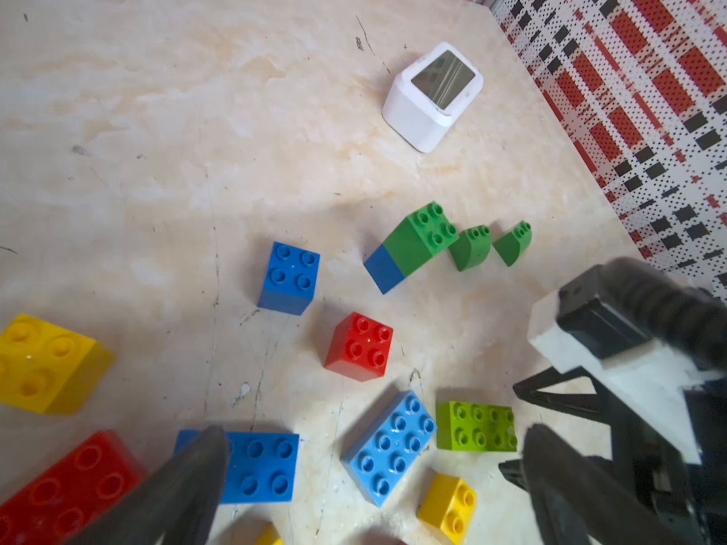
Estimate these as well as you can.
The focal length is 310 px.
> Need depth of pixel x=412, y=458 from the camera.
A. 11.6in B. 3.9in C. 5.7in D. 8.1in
D. 8.1in
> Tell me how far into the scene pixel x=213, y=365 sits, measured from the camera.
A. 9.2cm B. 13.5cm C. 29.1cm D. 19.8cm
D. 19.8cm
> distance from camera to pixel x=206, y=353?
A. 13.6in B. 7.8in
B. 7.8in
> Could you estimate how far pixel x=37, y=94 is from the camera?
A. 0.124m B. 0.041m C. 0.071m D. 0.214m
D. 0.214m
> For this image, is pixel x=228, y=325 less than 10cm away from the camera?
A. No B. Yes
A. No
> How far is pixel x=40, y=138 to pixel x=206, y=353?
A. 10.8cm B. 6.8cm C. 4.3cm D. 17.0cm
D. 17.0cm
